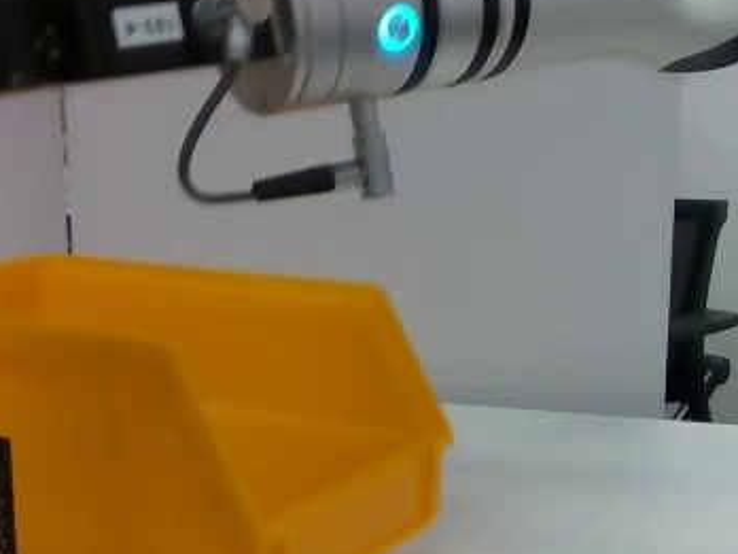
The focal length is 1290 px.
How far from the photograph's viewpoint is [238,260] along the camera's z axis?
2.884ft

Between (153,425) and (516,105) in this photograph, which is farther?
(516,105)

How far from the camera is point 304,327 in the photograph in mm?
550

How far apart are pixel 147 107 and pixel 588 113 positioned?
29.2cm

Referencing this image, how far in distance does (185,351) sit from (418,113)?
306 millimetres

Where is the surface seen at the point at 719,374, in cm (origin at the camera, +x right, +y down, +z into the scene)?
(50.9, 14.1, 184.6)

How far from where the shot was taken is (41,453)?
0.461 meters

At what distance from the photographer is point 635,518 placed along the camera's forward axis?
60.4cm

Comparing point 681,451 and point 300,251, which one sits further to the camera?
point 300,251

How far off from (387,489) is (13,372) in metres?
0.140

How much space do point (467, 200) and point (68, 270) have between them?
0.301m

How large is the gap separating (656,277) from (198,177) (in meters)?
0.310

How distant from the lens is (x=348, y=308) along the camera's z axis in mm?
538

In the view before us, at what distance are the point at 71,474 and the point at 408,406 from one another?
14.0cm

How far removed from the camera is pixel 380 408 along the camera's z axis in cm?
53.6

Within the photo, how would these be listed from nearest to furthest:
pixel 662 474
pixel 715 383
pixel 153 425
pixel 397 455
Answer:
pixel 153 425 < pixel 397 455 < pixel 662 474 < pixel 715 383

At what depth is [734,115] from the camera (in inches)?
109.86

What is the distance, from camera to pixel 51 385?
0.452m

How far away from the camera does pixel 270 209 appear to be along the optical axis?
867mm

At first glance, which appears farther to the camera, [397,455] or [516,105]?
[516,105]

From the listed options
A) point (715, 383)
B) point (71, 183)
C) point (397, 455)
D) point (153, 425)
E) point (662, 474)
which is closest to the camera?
point (153, 425)

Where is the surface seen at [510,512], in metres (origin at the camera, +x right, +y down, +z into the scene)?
(0.067, 0.113, 0.612)

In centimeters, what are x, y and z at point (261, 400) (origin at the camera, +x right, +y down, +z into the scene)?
(-4.7, 5.4, 56.6)
